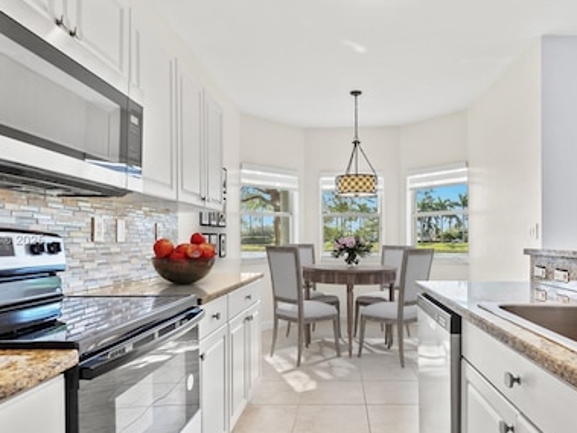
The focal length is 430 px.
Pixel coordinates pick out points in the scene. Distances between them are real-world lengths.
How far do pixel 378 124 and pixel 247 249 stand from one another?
221 cm

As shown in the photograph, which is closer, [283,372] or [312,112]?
[283,372]

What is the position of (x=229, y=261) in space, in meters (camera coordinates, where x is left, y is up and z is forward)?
(0.57, -0.46, 4.45)

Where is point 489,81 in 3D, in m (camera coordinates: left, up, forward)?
(-1.87, 1.24, 3.88)

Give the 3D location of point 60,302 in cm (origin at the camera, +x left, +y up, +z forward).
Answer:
(75, -29, 153)

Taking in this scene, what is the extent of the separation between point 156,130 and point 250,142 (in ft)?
9.89

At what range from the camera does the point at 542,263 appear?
2095 millimetres

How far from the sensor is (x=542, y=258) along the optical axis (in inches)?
82.6

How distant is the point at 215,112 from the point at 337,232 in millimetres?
2843

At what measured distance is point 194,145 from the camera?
2663mm

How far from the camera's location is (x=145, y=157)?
2.02 m

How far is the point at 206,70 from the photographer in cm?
389

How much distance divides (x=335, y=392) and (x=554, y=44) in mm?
2974

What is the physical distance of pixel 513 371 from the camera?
0.98m

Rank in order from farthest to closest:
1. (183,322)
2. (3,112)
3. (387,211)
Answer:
1. (387,211)
2. (183,322)
3. (3,112)

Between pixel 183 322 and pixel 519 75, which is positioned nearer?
pixel 183 322

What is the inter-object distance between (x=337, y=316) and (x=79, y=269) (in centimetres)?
238

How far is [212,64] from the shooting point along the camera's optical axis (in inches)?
149

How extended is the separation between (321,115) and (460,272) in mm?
2421

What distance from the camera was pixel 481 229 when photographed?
425 cm

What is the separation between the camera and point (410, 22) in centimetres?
293

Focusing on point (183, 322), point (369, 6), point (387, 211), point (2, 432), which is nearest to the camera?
point (2, 432)

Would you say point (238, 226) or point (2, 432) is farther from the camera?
point (238, 226)
